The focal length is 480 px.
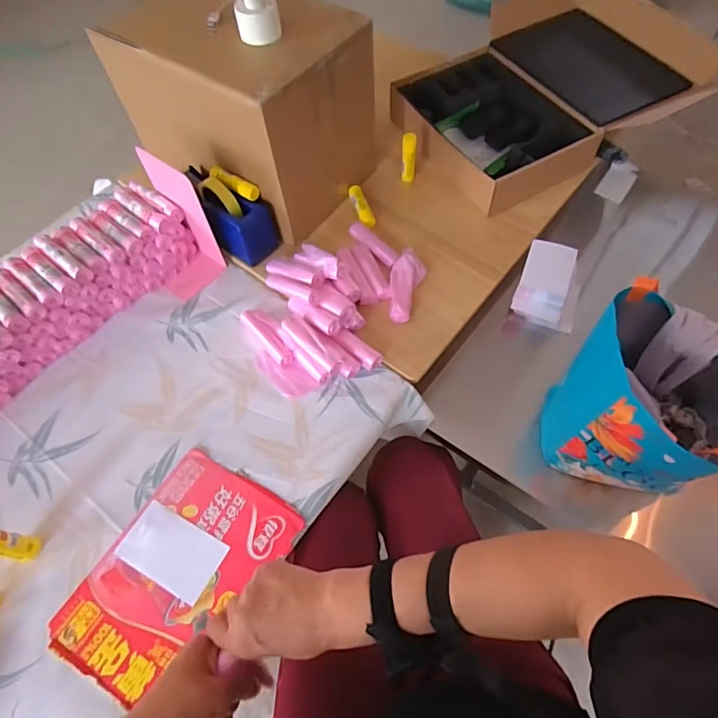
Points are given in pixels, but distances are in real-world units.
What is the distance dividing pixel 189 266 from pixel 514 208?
64.1 cm

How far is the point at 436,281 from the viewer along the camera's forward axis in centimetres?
85.1

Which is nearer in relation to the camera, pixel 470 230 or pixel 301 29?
pixel 301 29

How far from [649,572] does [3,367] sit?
86.3 centimetres

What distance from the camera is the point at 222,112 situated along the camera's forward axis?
2.424 ft

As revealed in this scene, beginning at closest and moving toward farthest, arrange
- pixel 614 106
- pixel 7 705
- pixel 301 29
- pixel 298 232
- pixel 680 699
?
pixel 680 699, pixel 7 705, pixel 301 29, pixel 298 232, pixel 614 106

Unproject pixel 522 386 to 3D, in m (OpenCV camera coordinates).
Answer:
(0.316, 0.052, 0.923)

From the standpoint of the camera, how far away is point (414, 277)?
2.757 ft

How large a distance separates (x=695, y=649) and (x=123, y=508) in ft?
2.22

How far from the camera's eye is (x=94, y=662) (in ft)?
1.96

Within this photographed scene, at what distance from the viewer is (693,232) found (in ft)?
3.33

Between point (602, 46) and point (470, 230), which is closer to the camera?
point (470, 230)

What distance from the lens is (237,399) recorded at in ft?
2.52

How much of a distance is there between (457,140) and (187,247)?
590 mm

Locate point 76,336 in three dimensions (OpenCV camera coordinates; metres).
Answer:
(-0.474, -0.038, 0.816)

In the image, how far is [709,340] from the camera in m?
0.60

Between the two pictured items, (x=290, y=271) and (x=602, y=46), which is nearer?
(x=290, y=271)

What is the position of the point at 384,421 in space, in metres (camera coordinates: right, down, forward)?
(0.039, 0.095, 0.735)

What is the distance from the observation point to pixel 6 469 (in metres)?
0.72

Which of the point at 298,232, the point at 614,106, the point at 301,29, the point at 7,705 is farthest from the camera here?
the point at 614,106

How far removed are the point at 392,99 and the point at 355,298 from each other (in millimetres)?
535

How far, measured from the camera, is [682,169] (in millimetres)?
1802

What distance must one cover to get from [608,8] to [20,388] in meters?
1.44
